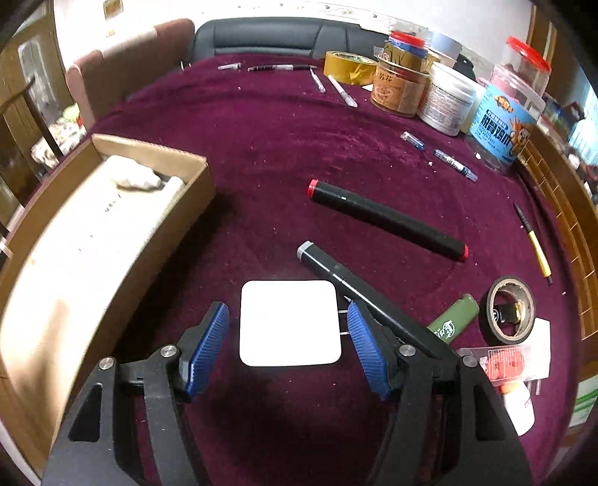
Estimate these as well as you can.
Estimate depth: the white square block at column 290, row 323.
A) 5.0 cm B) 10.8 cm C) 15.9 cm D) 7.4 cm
B

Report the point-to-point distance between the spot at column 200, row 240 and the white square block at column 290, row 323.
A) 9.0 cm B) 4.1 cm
A

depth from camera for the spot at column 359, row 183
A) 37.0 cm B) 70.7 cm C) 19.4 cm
C

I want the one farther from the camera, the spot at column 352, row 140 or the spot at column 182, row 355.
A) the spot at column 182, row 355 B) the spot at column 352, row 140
B

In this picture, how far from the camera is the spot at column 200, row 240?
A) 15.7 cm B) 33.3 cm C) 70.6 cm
A

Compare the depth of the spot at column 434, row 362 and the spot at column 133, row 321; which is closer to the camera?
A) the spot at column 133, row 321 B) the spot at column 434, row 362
B

